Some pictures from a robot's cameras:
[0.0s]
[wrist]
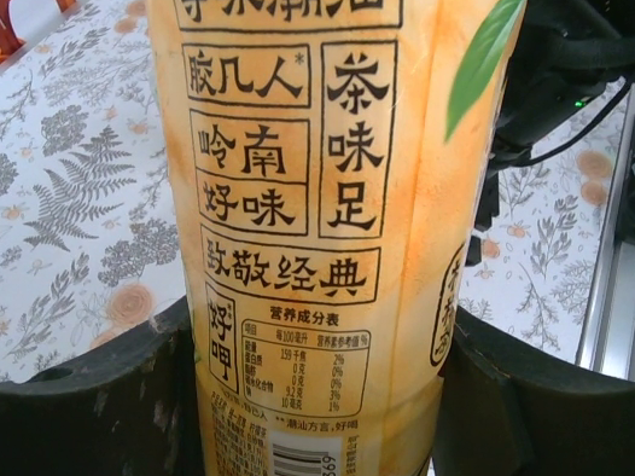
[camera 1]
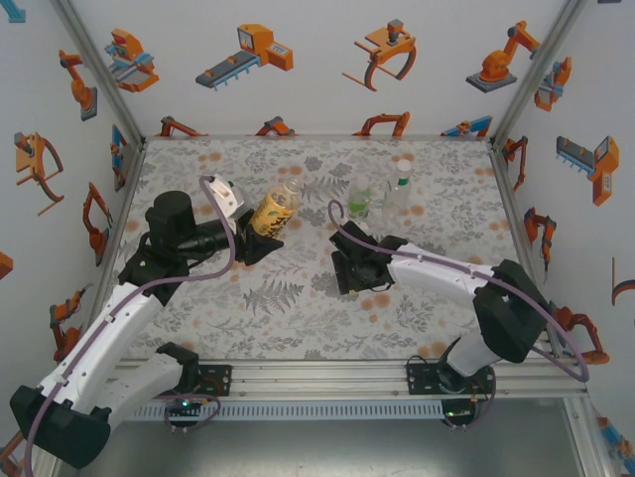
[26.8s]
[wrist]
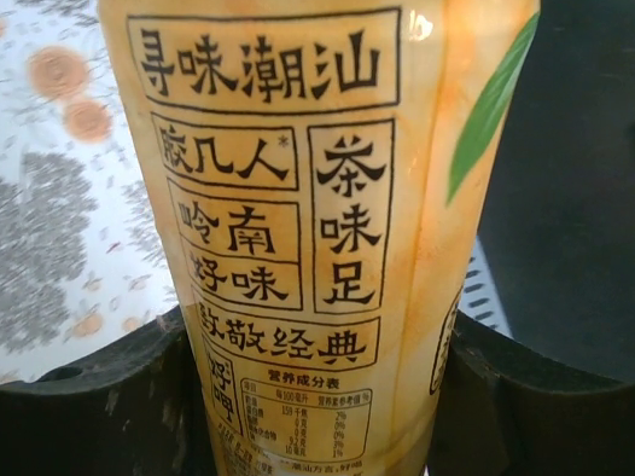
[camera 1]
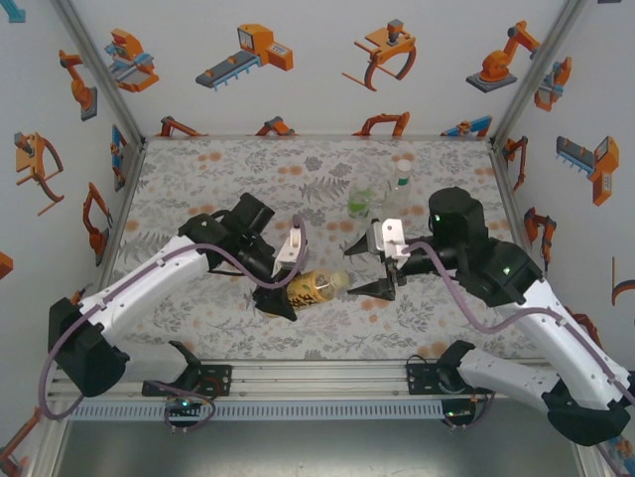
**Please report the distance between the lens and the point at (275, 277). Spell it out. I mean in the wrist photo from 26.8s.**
seven centimetres

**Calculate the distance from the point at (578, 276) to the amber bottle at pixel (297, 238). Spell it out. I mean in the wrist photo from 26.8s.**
forty-one centimetres

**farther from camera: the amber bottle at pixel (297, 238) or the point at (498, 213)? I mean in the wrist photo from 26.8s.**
the point at (498, 213)

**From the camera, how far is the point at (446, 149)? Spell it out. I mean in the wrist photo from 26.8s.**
six centimetres

